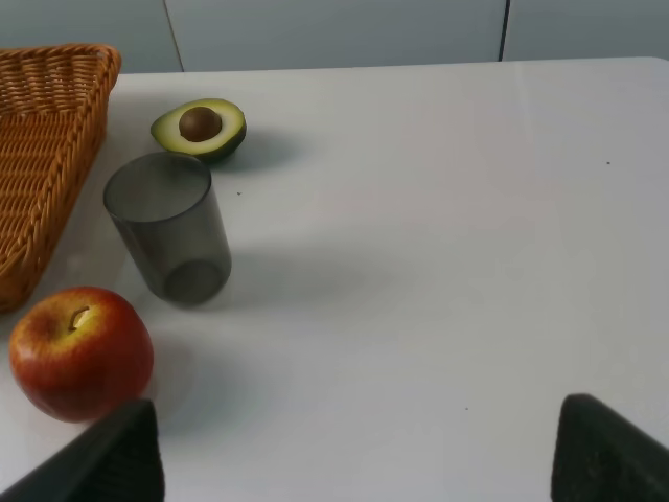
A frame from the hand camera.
whats the distance gripper tips -> the apple
[a] 28 cm [b] 51 cm [c] 91 cm [d] 164 cm
-> a
What about the cup, within 50 cm of the jaw tips?
[a] Yes [b] No
-> a
